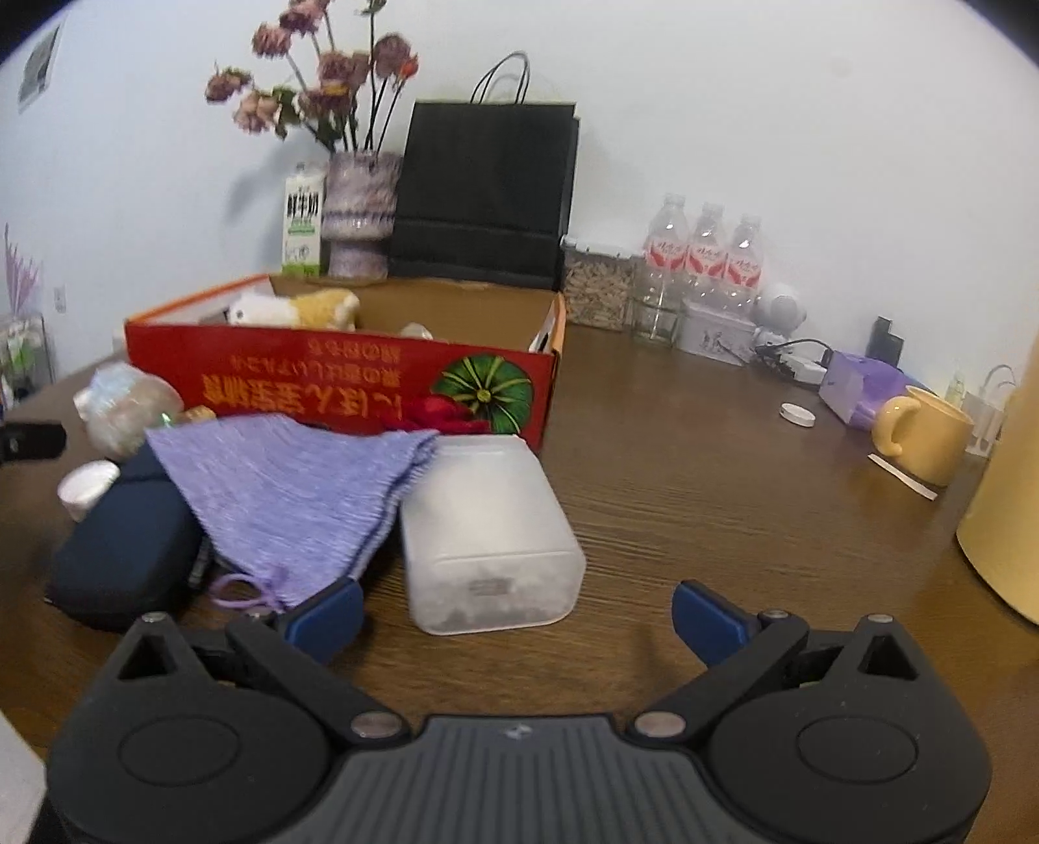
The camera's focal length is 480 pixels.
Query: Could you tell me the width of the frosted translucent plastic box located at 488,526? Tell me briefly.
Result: It measures about 2.5 inches.
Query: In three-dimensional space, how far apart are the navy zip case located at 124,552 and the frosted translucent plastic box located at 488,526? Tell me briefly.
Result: I get 5.9 inches.
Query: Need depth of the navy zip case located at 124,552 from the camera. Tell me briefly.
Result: Around 5.5 inches.
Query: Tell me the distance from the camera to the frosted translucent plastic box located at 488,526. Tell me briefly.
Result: About 6.8 inches from the camera.
